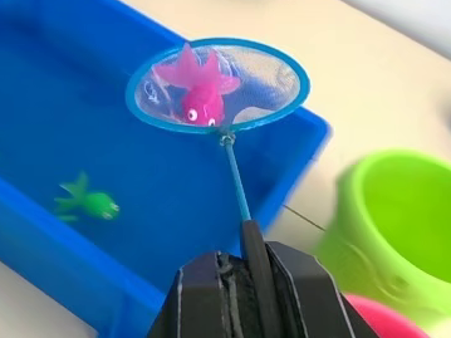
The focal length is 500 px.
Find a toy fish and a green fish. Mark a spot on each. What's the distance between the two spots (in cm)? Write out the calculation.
Toy fish: at (205, 83), depth ≈ 21.5 cm
Green fish: at (98, 205), depth ≈ 31.0 cm
Gap across the image ≈ 8.5 cm
Depth gap = 31.0 − 21.5 = 9.5 cm
Distance = √(gap across the image² + depth gap²) = √(8.5² + 9.5²) = 12.7 cm
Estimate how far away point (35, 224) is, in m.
0.230
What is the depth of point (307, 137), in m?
0.339
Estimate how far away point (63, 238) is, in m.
0.229
